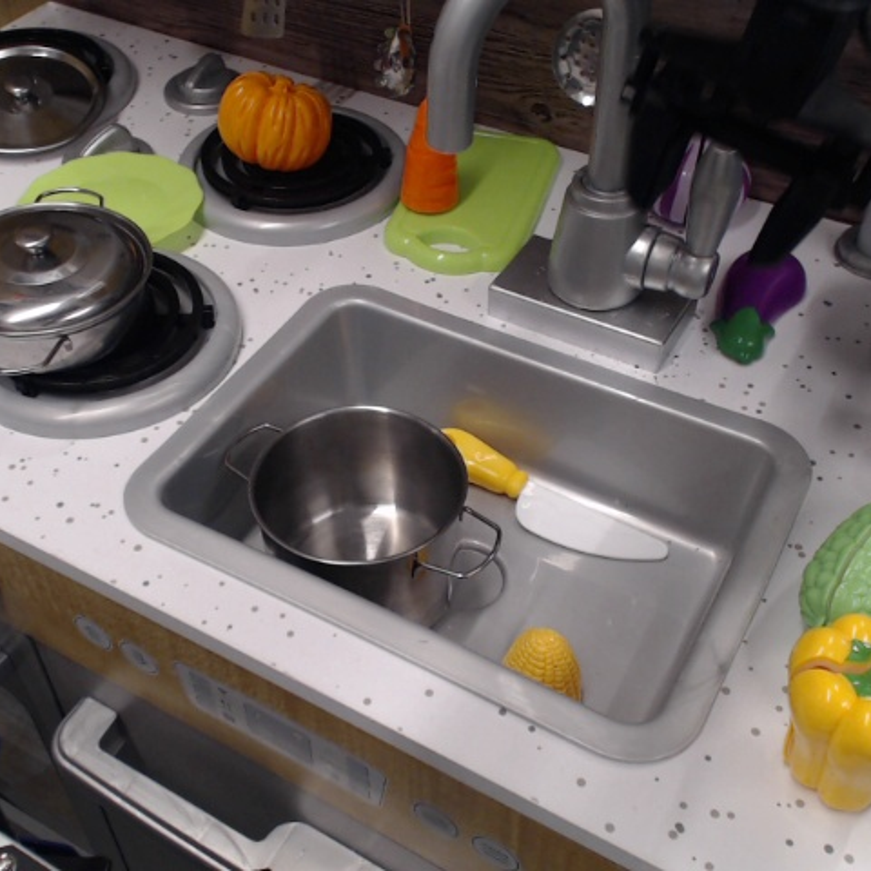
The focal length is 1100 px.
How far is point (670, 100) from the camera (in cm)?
41.2
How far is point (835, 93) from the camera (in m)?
0.402
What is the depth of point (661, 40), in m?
0.409
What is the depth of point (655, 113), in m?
0.416
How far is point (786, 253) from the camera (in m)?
0.424
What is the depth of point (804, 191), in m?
0.401
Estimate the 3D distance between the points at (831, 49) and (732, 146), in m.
0.048
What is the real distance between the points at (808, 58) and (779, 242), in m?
0.073
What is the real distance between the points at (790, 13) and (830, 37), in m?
0.015
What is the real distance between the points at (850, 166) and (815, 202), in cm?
1.7
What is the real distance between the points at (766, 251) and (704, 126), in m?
0.054
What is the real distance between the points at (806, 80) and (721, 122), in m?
0.040
